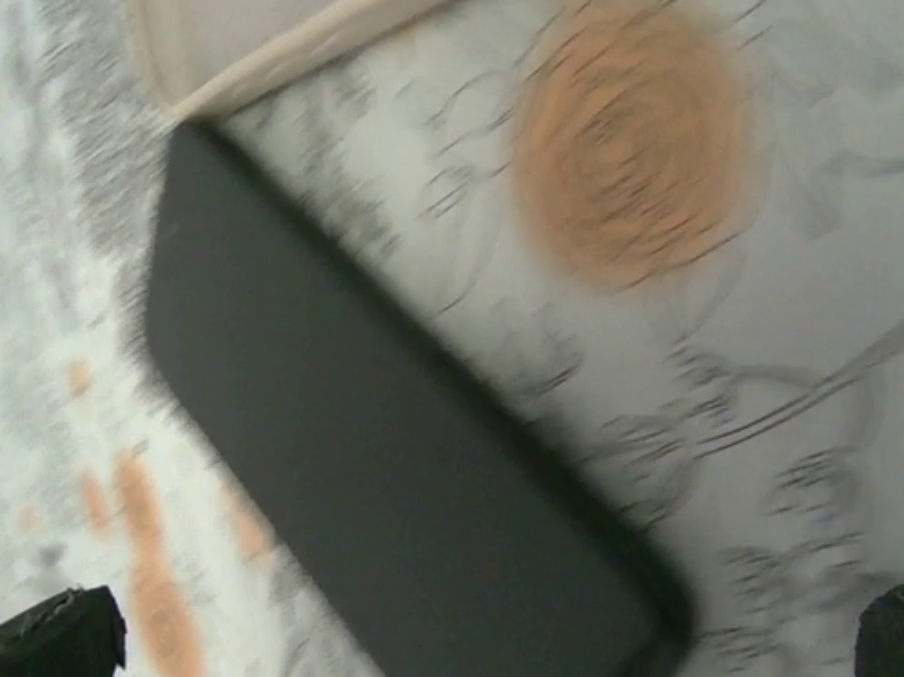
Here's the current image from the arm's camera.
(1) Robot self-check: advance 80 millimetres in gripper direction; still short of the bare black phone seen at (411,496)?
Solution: no
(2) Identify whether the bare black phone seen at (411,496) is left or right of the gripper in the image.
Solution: left
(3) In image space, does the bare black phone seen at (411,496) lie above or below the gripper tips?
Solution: above
